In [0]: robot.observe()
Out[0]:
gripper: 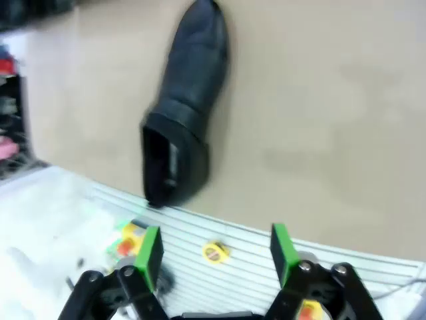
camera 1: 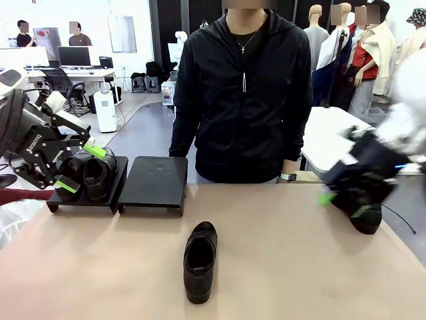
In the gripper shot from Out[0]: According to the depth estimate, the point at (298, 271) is 97 mm from the camera.
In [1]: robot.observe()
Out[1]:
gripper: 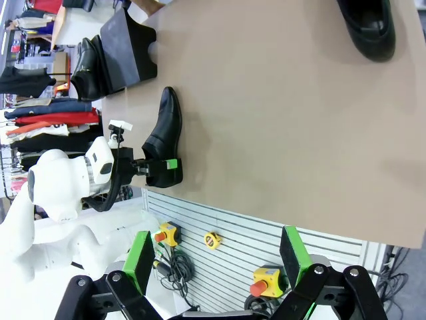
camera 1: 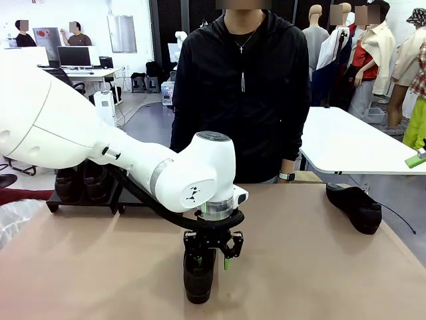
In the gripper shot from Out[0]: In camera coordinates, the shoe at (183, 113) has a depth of 256 mm.
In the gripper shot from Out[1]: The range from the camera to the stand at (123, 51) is 658 mm.
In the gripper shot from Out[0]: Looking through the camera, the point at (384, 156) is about 240 mm away.
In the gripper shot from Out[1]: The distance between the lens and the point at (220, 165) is 561 mm.
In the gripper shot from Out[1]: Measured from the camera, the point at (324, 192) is 392 mm away.
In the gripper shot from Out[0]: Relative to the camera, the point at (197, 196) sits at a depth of 373 mm.
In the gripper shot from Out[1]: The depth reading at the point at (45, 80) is 1564 mm.
